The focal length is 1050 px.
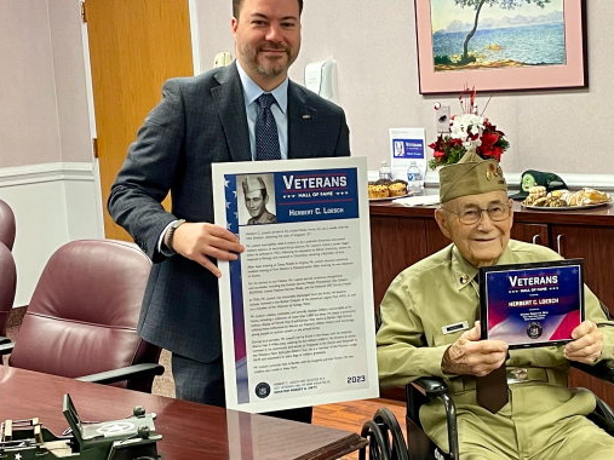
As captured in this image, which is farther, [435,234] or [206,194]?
[435,234]

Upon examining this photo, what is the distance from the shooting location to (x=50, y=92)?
6852mm

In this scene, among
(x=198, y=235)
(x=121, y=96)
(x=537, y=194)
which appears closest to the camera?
(x=198, y=235)

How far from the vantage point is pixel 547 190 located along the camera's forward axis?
4.37 meters

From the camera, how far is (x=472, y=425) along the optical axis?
2485mm

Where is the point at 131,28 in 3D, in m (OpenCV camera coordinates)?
(-1.06, -1.21, 6.27)

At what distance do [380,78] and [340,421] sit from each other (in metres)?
1.73

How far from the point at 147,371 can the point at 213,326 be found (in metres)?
0.50

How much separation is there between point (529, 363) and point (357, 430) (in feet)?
6.19

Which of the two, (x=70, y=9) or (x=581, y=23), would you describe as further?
(x=70, y=9)

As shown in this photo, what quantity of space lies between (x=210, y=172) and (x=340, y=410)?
8.09 feet

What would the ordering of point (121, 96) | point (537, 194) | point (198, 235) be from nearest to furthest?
point (198, 235) → point (537, 194) → point (121, 96)

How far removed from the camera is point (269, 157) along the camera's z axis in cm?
231

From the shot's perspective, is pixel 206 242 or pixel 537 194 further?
pixel 537 194

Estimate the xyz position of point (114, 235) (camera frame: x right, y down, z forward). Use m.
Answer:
(-1.21, 0.03, 6.55)

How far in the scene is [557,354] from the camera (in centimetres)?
252

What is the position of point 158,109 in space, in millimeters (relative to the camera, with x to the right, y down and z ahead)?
(-331, -267, 2315)

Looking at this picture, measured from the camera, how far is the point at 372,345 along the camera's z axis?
2.16 m

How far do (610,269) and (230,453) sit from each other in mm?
2516

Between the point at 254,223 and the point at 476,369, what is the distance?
0.64 metres

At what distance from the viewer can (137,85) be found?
6.33 meters

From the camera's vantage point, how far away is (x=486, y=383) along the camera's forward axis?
2.43 meters

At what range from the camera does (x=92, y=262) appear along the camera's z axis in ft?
9.64
